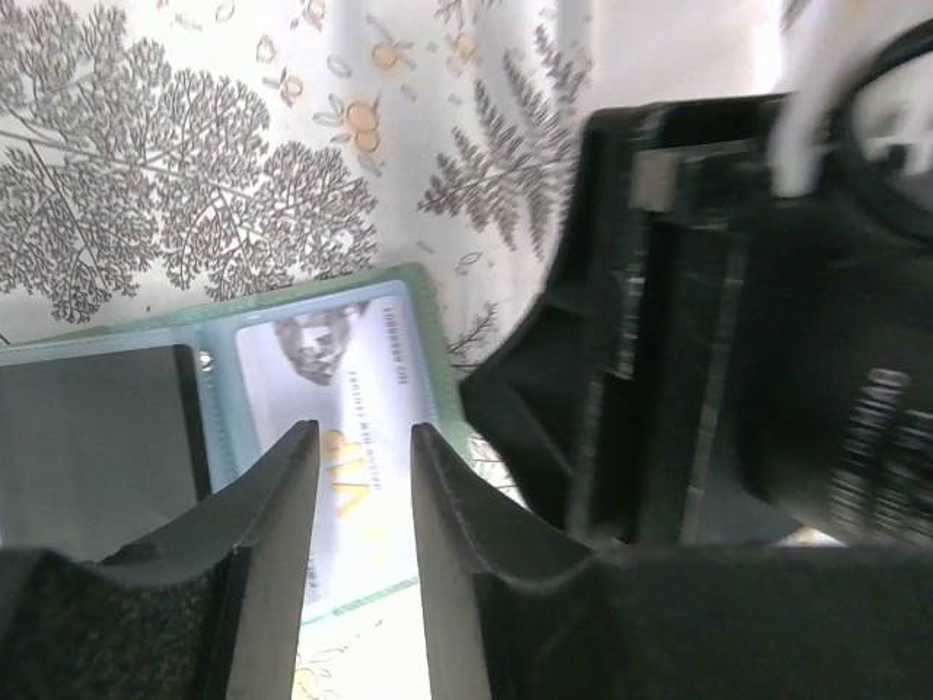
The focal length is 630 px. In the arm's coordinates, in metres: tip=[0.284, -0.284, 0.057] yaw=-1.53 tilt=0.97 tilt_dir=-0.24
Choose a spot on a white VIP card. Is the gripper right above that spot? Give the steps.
White VIP card: pixel (331, 363)
Going straight down, the gripper lands at: (304, 421)
Offset right in the image ≈ 0.008 m
Offset up in the image ≈ 0.018 m
Image right, in the arm's axes = (cos(yaw), sin(yaw)) = (cos(-1.53), sin(-1.53)) = (0.041, -0.999)
Image up, in the arm's axes = (-sin(yaw), cos(yaw)) = (0.999, 0.041)
Move = offset right · image right + offset up · image up = 0.008 · (0.041, -0.999) + 0.018 · (0.999, 0.041) = (0.018, -0.007) m
Target = tip + move = (0.284, -0.284) + (0.018, -0.007) = (0.302, -0.291) m
Distance to move = √(0.018² + (-0.007)²) = 0.019 m
Lined up (within 0.02 m)? 0.019 < 0.02, so yes
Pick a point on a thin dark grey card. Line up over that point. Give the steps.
Thin dark grey card: pixel (91, 419)
Going straight down, the gripper lands at: (304, 421)
Offset right in the image ≈ -0.062 m
Offset up in the image ≈ 0.002 m
Image right, in the arm's axes = (cos(yaw), sin(yaw)) = (cos(-1.53), sin(-1.53)) = (0.041, -0.999)
Image up, in the arm's axes = (-sin(yaw), cos(yaw)) = (0.999, 0.041)
Move = offset right · image right + offset up · image up = -0.062 · (0.041, -0.999) + 0.002 · (0.999, 0.041) = (-0.001, 0.062) m
Target = tip + move = (0.284, -0.284) + (-0.001, 0.062) = (0.283, -0.222) m
Distance to move = √((-0.001)² + 0.062²) = 0.062 m
Lined up to begin with (within 0.02 m)? 0.062 ≥ 0.02, so no
